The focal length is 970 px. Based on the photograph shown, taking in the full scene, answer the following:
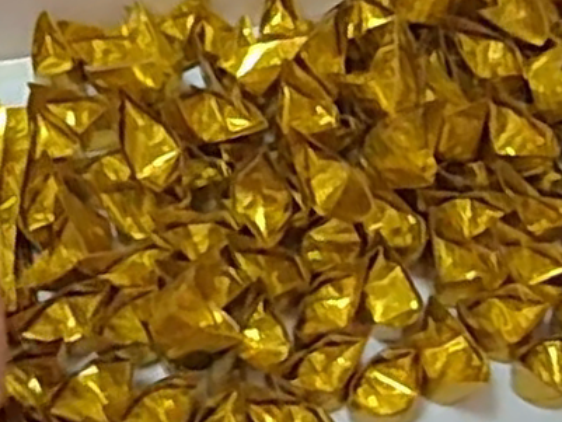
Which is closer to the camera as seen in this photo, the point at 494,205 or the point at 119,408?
the point at 119,408

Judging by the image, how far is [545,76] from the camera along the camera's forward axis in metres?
0.57

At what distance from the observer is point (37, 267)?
0.56m

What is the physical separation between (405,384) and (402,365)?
1.0cm

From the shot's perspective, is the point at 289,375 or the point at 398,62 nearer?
the point at 289,375

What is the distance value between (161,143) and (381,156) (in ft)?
0.42

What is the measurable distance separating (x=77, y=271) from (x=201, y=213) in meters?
0.08

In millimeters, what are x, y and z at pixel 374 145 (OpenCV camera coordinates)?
(54, -37, 553)

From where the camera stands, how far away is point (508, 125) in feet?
1.86

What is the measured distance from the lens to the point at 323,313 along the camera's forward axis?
0.54 m

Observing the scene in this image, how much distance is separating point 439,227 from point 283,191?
9.1 centimetres

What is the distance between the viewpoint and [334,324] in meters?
0.54

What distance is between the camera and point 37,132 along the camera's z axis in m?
0.60

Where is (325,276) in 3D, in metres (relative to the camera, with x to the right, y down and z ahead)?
(0.025, 0.037, 0.541)

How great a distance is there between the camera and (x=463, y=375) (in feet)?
1.68

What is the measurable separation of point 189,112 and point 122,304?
11.9 cm

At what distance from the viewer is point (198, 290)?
0.52 metres

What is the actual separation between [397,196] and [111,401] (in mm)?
199

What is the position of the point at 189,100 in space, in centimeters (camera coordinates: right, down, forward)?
(-5.3, -6.5, 57.5)

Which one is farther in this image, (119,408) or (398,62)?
(398,62)

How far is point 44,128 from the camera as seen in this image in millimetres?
602
